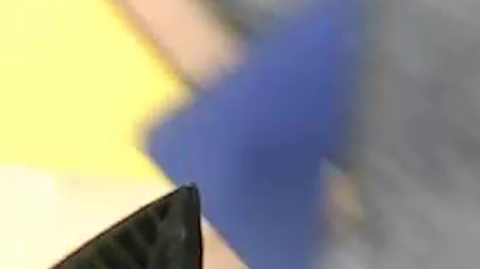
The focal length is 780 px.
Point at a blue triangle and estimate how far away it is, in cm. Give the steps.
Position in the image: (256, 136)
Edges: (177, 111), (343, 148)
Span in pixels = √((343 - 177)² + (148 - 111)²) = 170 px
Physical span ≈ 3.0 cm
Distance = focal length · physical span / span in pixels = 780 · 3.0 / 170 = 13.8 cm
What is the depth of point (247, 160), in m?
0.14
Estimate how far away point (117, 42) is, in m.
0.14
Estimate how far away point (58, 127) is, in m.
0.14
